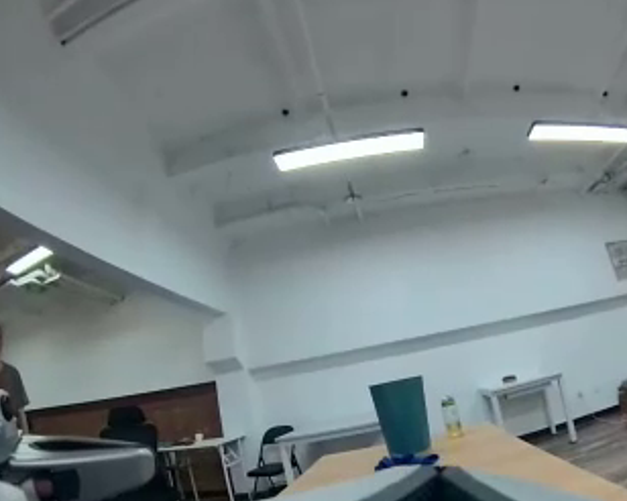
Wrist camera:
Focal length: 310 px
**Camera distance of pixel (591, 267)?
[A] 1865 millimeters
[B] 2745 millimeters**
B

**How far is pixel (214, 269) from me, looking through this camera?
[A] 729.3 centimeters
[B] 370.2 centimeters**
B

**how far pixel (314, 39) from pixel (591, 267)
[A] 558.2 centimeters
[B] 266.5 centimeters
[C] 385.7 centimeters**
C

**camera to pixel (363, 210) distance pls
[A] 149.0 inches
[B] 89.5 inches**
A

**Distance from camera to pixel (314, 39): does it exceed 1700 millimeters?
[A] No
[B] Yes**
B

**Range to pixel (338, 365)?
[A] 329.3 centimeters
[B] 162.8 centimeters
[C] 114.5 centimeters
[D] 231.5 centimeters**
A

